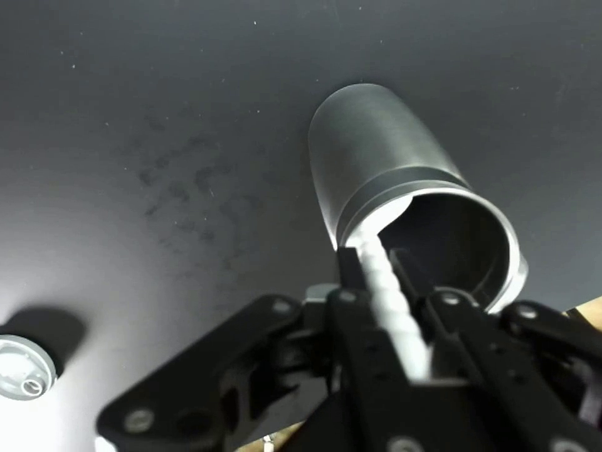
Input: Is the camera closer to the pale round disc than to the spot at 429,360? If something is missing from the image, reply missing.
Output: no
Input: Find a white ridged stick. Give the pixel, then the depth in millimeters. If something is missing from the image, reply missing.
Output: 391,307, 131 millimetres
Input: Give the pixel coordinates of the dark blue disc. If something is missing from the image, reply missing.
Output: missing
